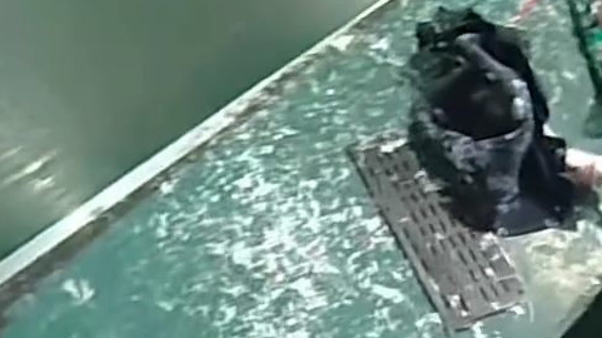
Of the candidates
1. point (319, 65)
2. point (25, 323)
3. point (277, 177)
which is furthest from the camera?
point (319, 65)

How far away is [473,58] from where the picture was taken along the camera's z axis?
1.558 feet

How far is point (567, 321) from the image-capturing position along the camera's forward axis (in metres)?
0.42

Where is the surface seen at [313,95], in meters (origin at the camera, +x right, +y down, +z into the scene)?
(0.010, -0.056, 0.546)

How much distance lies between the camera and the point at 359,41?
0.58m

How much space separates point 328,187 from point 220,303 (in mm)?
108

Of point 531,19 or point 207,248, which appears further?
point 531,19

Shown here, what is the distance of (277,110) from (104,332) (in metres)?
0.20

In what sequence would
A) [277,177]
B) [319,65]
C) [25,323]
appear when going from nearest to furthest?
1. [25,323]
2. [277,177]
3. [319,65]

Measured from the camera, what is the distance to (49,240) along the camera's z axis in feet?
1.61

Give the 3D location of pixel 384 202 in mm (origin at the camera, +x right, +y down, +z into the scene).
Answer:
(57, 22, 479)

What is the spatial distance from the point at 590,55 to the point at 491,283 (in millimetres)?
220

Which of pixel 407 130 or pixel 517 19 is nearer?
pixel 407 130

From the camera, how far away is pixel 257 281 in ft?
1.49

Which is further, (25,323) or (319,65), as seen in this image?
(319,65)

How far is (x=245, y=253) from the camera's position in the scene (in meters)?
0.47

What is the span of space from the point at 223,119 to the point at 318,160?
8.6cm

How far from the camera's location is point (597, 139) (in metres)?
0.50

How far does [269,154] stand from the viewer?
0.51 metres

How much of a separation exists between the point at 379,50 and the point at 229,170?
16.1 centimetres

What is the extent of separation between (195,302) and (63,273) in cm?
9.1

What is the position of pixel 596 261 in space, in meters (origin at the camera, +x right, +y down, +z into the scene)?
(0.185, 0.058, 0.439)

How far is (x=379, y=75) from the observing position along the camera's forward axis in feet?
1.82
